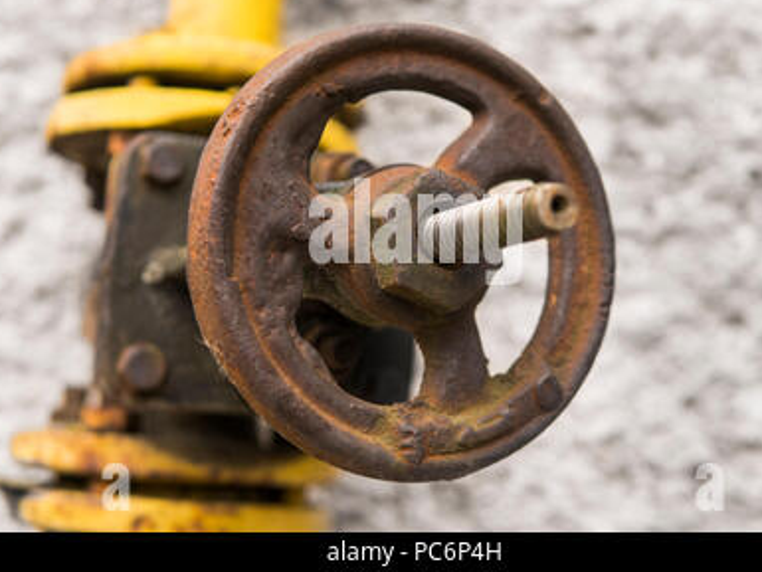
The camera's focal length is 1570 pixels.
Depth to the rusty handwheel at (284,270), please. [mm]

Approximately 602mm.

Depth to the spot at (390,349), please. [mm]

Approximately 750mm.

Depth to the spot at (270,349), please. [mm]

Approximately 590mm.

Depth to the spot at (264,224), please. [mm]

Approximately 599mm.

Depth to the spot at (200,232), please. [mm]

Approximately 587mm.

